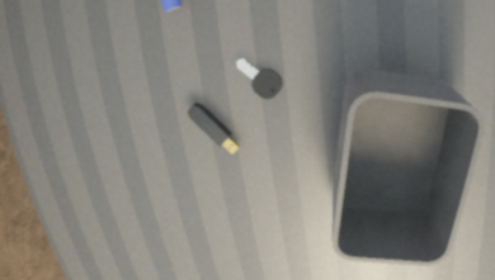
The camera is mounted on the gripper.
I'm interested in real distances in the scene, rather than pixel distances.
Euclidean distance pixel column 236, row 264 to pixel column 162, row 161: 4.9 inches
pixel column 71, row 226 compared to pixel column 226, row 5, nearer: Pixel column 226, row 5
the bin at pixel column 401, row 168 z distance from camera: 13.0 inches
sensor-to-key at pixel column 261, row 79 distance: 12.9 inches
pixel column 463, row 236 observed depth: 13.6 inches
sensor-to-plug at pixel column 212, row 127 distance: 13.5 inches
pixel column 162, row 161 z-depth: 14.8 inches
